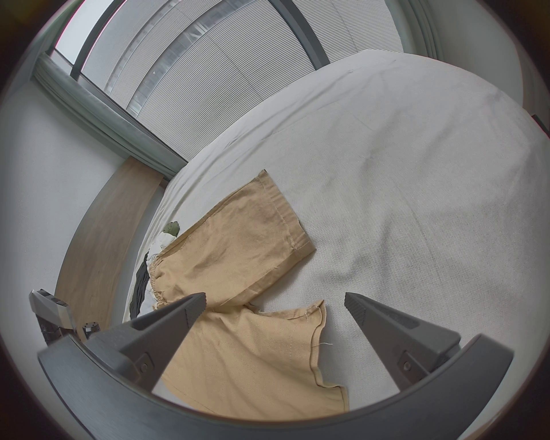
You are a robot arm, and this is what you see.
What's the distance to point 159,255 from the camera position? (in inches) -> 15.8 in.
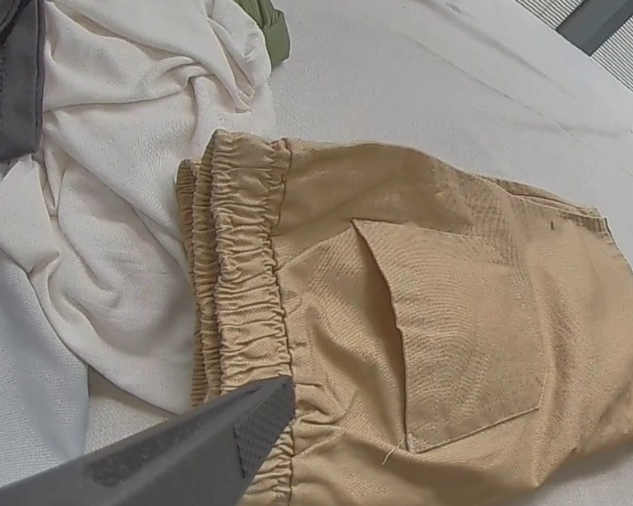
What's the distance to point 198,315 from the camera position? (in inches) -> 6.9 in.
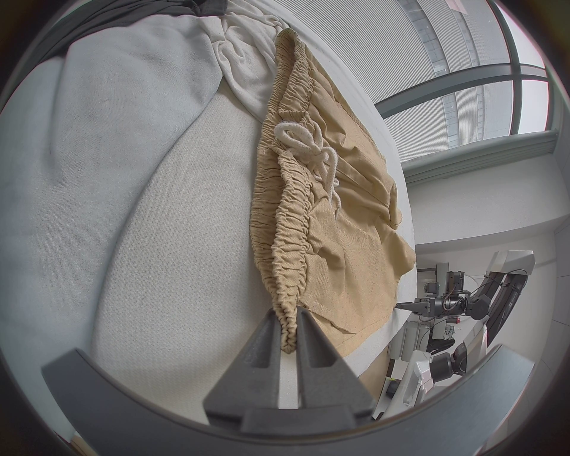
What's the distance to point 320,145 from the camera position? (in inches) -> 4.6 in.
